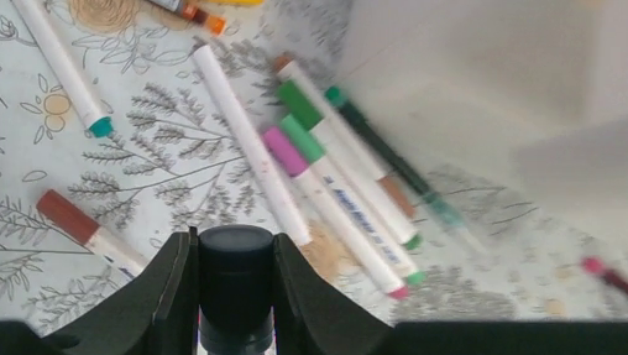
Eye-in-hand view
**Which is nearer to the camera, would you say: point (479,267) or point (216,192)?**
Point (216,192).

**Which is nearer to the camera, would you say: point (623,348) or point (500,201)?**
Point (623,348).

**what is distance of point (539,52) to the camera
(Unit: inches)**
8.9 inches.

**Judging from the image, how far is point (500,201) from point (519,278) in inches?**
2.0 inches.

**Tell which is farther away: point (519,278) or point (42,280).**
Point (519,278).

